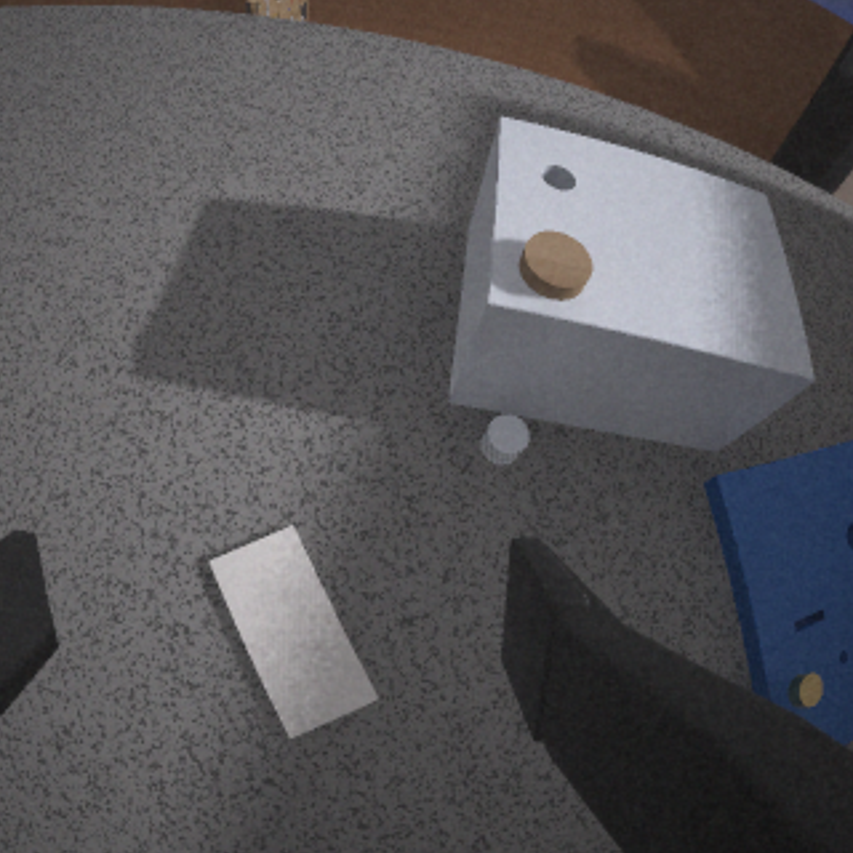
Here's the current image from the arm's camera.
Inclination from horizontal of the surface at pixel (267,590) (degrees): 0
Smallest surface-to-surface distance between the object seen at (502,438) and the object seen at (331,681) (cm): 7.9
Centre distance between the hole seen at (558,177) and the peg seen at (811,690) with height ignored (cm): 22.4
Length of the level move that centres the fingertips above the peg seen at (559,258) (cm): 13.3
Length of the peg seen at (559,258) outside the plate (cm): 0.7
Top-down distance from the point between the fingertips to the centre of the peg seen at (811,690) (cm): 20.6
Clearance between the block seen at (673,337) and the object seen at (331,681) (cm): 8.0
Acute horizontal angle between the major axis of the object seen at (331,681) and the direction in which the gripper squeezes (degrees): 65
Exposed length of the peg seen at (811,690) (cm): 0.8
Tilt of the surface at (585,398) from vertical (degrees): 0
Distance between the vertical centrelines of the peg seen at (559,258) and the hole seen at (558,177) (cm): 4.7
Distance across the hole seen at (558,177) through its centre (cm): 1.4
